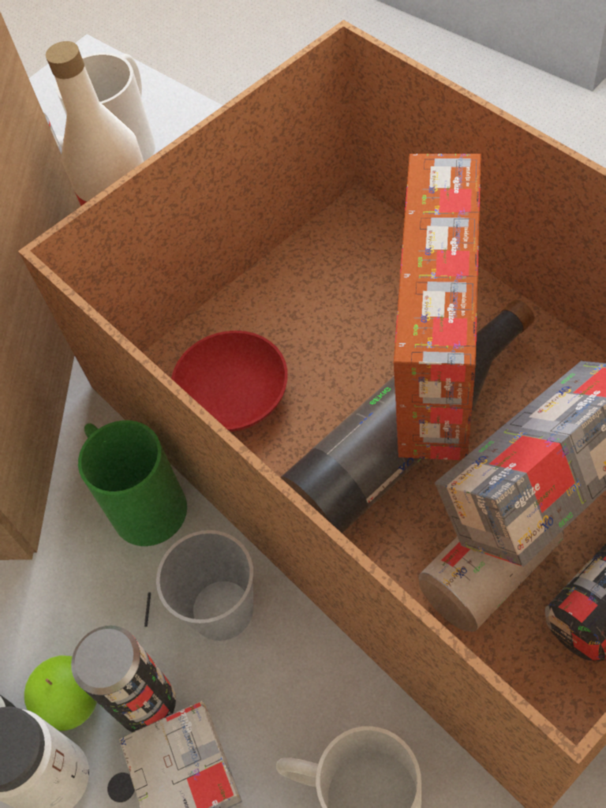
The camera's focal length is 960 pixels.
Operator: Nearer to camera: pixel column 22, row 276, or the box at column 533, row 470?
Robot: the box at column 533, row 470
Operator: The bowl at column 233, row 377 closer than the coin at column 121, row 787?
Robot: no
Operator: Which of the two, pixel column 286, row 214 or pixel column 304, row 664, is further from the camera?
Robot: pixel column 286, row 214
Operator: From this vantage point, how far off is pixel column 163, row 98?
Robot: 125.1 centimeters
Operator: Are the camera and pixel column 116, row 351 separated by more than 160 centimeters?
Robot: no
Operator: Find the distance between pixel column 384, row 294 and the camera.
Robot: 103.9 centimeters
